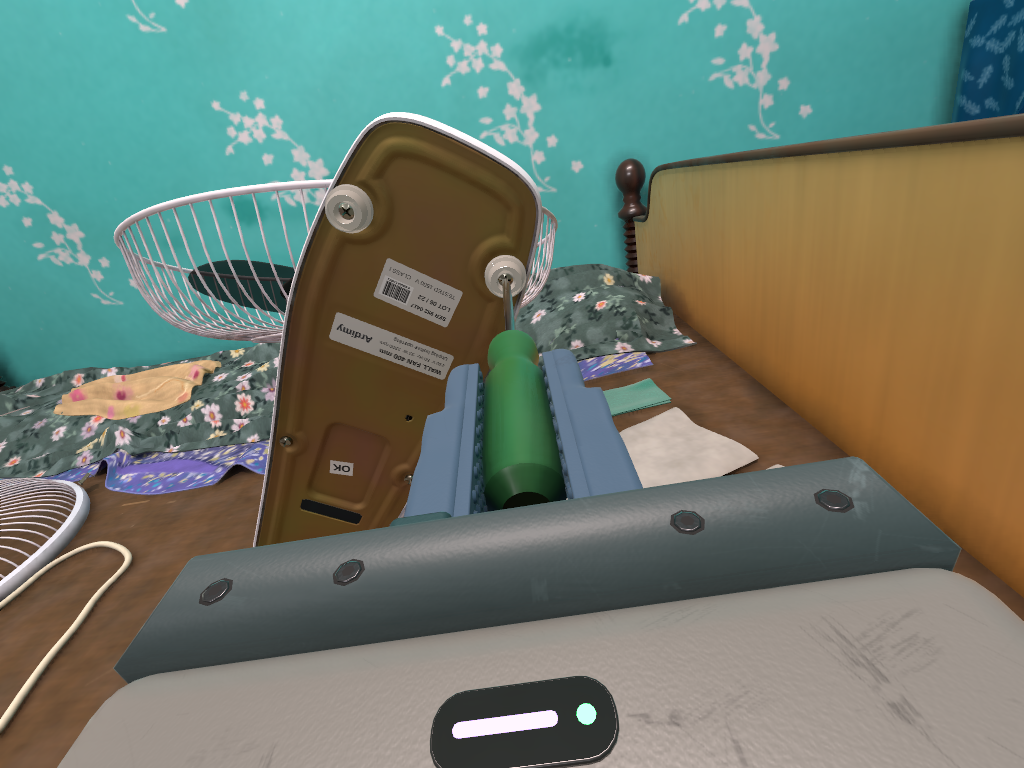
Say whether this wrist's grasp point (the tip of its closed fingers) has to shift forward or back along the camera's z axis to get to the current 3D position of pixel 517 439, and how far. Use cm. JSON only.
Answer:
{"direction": "back", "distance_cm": 4.4}

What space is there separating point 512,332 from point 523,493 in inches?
3.17

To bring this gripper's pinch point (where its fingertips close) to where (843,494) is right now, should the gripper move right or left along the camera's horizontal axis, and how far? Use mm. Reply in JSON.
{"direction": "right", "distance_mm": 47}

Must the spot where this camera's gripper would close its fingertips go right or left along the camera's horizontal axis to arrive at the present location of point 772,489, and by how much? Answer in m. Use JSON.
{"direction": "right", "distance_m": 0.038}

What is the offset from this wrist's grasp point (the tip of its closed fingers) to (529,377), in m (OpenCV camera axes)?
(0.005, -0.002, -0.013)

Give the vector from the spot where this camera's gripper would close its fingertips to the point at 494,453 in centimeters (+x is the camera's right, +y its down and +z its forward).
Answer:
(-0.6, 1.8, -4.2)

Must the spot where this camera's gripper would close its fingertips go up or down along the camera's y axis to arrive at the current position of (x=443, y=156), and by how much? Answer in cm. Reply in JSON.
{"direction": "up", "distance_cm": 11.4}

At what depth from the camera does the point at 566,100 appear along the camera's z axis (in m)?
1.14

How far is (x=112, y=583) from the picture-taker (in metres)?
0.47

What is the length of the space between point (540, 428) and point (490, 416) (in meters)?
0.02

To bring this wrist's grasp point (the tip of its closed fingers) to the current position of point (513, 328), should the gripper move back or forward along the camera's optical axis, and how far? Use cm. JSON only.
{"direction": "forward", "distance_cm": 3.6}

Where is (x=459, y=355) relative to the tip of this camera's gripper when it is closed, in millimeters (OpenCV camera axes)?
(-34, -17, 133)

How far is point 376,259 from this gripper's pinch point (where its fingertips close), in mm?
144

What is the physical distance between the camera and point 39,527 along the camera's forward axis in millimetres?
612

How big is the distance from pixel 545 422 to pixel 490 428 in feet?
0.05

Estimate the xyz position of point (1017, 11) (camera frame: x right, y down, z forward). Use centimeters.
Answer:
(101.6, -74.8, 95.4)

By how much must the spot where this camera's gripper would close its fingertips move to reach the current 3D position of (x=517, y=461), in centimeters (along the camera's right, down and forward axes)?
(0.0, 1.9, -5.0)

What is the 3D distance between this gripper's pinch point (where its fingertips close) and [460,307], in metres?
0.13

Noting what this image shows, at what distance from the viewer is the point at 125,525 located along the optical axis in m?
0.58

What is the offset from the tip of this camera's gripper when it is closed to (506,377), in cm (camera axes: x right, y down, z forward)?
(-0.3, -0.2, -1.6)
